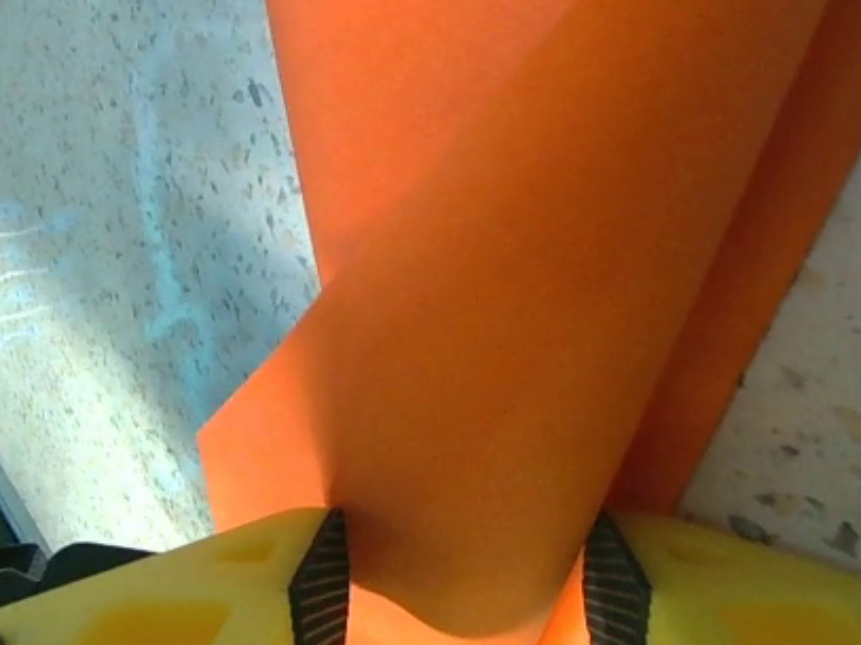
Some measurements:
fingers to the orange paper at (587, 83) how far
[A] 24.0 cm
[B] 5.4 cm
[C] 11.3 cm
B
